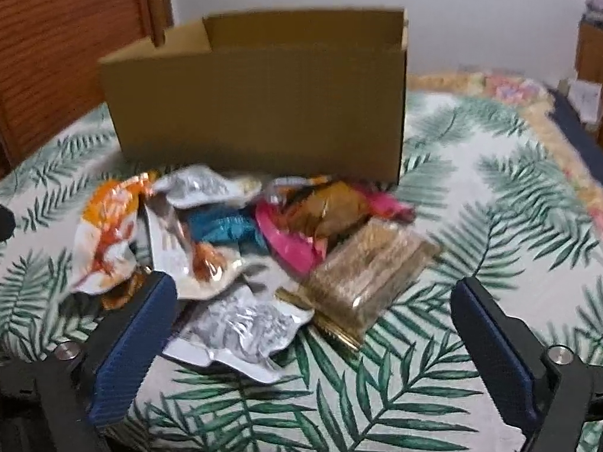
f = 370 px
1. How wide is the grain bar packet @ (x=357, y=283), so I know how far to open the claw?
Around 4.7 cm, I'd say.
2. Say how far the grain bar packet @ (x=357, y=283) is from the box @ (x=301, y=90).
The distance is about 15.8 cm.
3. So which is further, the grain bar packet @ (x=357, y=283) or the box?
The box is further away.
